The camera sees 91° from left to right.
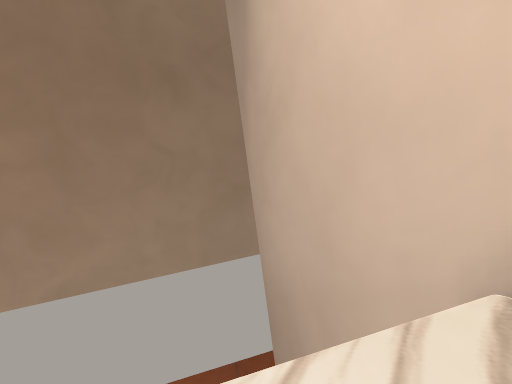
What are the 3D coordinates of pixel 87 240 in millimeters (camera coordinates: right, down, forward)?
(-1364, 393, 2049)

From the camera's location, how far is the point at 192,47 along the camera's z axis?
2.047 metres

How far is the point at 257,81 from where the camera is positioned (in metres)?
0.509

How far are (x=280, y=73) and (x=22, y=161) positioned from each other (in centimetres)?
231.3

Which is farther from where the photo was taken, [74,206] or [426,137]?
[74,206]

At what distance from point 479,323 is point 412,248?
0.099 m

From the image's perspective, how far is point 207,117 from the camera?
214.4 cm

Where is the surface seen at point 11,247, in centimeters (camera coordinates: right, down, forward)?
(-186.5, 42.3, 193.1)

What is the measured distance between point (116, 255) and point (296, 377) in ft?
7.853

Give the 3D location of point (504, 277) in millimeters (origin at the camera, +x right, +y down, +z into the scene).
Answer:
(132, 45, 134)

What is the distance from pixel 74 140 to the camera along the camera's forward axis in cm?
193.8

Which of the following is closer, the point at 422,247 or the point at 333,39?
the point at 422,247

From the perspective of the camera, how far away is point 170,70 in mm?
2031

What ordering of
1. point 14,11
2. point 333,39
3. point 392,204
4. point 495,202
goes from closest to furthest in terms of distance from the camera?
point 495,202 → point 392,204 → point 333,39 → point 14,11

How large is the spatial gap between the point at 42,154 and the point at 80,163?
0.838 ft

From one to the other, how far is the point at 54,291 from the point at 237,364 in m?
1.755

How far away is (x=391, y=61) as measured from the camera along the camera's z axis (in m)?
0.182

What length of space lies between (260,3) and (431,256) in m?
0.447

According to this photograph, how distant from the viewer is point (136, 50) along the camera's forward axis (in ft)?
6.422

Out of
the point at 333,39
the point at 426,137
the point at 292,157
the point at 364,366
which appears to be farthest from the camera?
the point at 292,157

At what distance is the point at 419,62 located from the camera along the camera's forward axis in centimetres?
16.1

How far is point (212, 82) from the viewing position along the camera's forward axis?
6.948 feet

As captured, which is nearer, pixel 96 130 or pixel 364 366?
pixel 364 366
